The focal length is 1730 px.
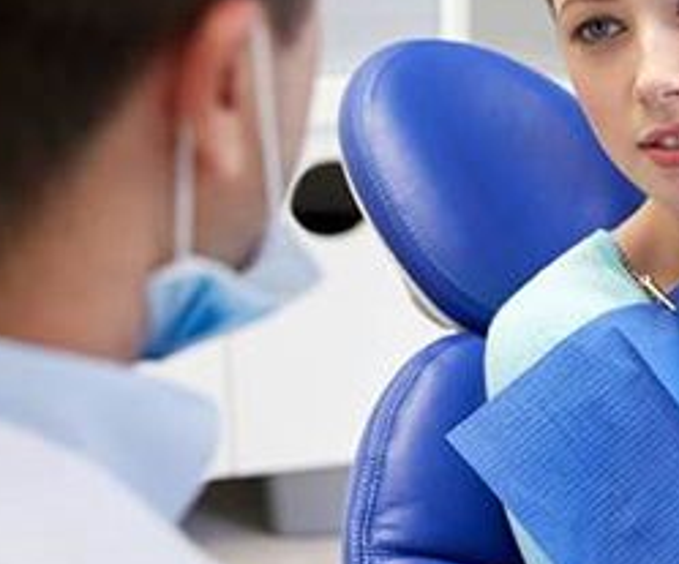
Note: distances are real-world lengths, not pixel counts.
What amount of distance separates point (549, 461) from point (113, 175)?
542 mm

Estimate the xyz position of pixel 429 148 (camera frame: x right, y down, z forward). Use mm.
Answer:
(70, -104, 1342)

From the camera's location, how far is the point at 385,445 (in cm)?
121

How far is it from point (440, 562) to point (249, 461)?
149 centimetres

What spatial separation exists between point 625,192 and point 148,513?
810 millimetres

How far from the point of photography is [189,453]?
2.47 ft

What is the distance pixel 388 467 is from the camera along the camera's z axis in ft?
3.93

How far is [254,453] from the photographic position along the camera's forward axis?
2.63 m

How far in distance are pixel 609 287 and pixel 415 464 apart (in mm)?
186

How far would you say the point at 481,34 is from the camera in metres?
2.53

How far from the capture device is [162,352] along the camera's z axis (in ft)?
2.61

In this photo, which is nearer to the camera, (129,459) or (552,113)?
(129,459)

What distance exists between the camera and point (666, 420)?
114 cm

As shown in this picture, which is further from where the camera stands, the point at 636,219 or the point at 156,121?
the point at 636,219

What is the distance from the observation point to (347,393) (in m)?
2.63

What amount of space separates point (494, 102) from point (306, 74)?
2.15 feet

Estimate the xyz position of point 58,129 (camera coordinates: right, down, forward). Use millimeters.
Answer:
(-106, -58, 656)

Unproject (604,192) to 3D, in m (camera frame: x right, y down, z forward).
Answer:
(0.22, -0.07, 1.41)

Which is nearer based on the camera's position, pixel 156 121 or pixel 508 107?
pixel 156 121

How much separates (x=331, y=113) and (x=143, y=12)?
5.97 feet

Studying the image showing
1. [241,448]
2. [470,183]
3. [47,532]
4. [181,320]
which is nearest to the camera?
[47,532]

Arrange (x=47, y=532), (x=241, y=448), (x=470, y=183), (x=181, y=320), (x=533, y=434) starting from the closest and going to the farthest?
(x=47, y=532)
(x=181, y=320)
(x=533, y=434)
(x=470, y=183)
(x=241, y=448)

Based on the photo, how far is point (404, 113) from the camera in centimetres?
134
